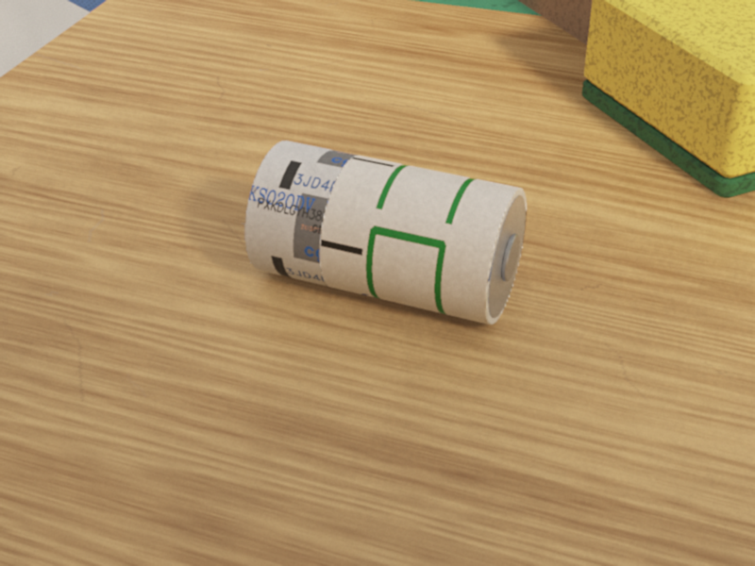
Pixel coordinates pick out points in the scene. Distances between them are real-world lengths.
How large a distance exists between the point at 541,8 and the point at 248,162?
0.145 meters

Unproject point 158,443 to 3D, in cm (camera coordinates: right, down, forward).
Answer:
(-4.7, 3.4, 26.6)

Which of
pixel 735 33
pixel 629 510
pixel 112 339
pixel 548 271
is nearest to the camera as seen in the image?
pixel 629 510

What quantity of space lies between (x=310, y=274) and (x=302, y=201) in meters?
0.019

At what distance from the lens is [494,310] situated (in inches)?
11.57

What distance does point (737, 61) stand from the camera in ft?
1.099

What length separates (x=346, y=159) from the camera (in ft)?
0.982

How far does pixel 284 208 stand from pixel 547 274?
0.071 meters

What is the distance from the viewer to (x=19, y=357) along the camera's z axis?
289 millimetres

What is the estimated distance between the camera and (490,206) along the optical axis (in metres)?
0.284

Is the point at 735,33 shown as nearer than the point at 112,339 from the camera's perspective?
No

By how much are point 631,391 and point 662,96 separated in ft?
0.372

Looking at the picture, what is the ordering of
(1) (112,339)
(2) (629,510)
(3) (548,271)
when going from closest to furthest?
(2) (629,510) → (1) (112,339) → (3) (548,271)

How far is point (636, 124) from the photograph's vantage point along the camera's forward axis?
375 millimetres

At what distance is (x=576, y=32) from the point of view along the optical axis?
435 millimetres

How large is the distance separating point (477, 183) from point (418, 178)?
0.014m

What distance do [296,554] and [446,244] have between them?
8.0cm

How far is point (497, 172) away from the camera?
14.20 inches

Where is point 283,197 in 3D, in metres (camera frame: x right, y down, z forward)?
(-0.022, -0.020, 0.295)

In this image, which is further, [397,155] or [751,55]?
[397,155]

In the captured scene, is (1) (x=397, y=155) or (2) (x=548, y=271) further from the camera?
(1) (x=397, y=155)

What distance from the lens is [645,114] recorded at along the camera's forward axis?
37.0cm

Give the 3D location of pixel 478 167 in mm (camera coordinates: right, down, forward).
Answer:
(29, -33, 363)
